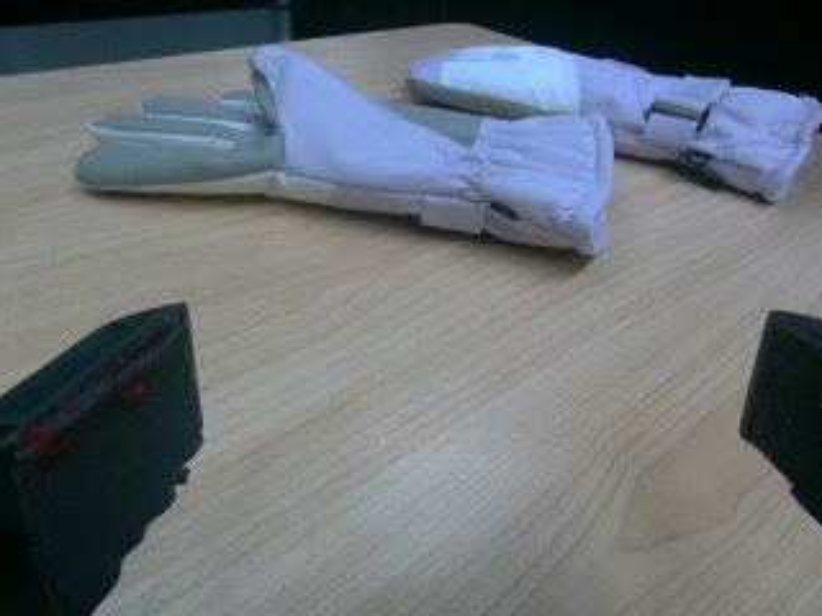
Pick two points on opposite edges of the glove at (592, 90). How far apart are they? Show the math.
Physical size ≈ 21.8 cm
Edges: (455, 49), (804, 154)
Apparent size = sqrt((804 - 455)^2 + (154 - 49)^2) = 364 px
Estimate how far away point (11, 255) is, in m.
0.22
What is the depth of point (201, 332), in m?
0.19
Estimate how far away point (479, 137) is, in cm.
26.5
